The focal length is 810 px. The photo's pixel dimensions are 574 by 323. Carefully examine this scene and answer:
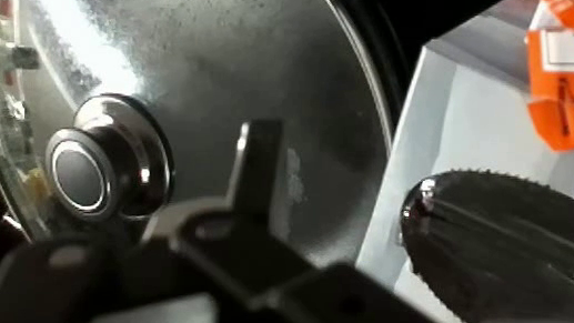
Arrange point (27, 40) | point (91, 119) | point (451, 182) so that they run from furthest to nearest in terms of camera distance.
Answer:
1. point (27, 40)
2. point (91, 119)
3. point (451, 182)

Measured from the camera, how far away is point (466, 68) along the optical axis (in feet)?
0.784

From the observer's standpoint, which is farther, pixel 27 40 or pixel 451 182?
pixel 27 40

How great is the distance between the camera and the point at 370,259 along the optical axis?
29.3 centimetres

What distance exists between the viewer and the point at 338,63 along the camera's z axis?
14.19 inches

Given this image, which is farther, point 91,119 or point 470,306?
point 91,119

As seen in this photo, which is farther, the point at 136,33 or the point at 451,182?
the point at 136,33

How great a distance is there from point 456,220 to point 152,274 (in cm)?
15.7

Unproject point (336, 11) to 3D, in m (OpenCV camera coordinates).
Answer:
(0.020, -0.059, 0.316)

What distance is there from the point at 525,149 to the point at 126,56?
27.3 cm

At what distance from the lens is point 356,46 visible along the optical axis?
1.031ft

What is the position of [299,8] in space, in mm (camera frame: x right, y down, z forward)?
(6, -70, 366)

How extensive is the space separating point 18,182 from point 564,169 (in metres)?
0.342

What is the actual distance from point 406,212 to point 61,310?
18.1 cm

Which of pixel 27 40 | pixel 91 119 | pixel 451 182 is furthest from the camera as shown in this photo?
pixel 27 40

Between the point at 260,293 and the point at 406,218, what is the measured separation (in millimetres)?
174

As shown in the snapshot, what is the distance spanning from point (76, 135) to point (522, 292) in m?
0.207

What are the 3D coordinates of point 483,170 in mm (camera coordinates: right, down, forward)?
(60, 3, 247)

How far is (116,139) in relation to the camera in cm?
36.5

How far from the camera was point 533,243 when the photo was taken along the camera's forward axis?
0.794 feet

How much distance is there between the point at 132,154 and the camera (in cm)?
36.8

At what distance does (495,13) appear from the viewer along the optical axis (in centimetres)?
28.1

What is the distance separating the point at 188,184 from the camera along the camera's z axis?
40.1 centimetres
